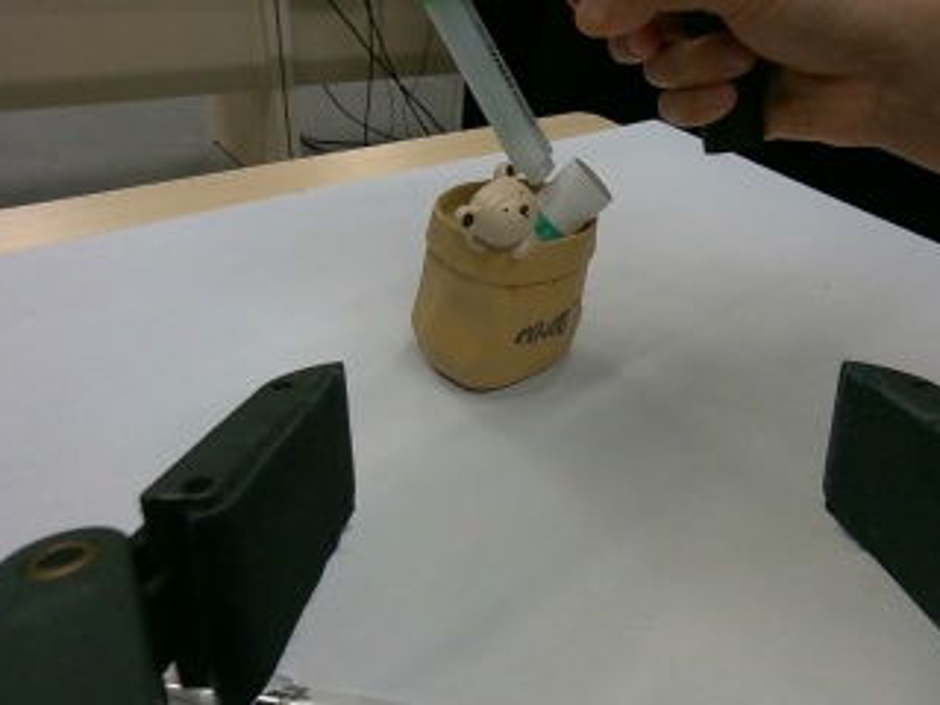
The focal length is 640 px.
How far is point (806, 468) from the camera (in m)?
0.295
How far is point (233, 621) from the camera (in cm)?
6.3
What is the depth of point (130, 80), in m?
1.379
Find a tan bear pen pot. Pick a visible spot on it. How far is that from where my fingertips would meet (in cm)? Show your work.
Where the fingertips would meet: pixel (594, 395), depth ≈ 11.4 cm
Tan bear pen pot: pixel (494, 315), depth ≈ 27.8 cm
Forward = object depth − fingertip depth = 27.8 − 11.4 = 16.4 cm
Right of the fingertips ≈ -2.9 cm
Down from the fingertips ≈ -2.4 cm
Total distance = √(forward² + right² + down²) = √(16.4² + (-2.9)² + (-2.4)²) = 16.8 cm
